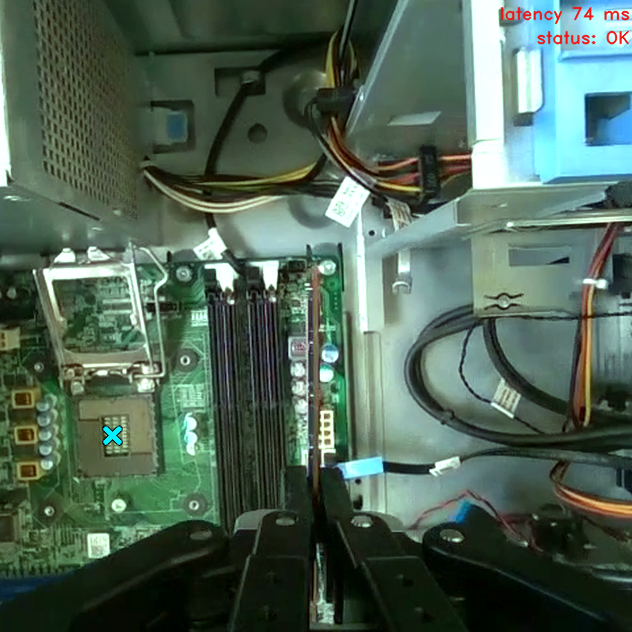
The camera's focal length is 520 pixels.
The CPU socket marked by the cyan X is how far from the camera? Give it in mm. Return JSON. {"answer_mm": 265}
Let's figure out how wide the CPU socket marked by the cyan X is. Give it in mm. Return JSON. {"answer_mm": 39}
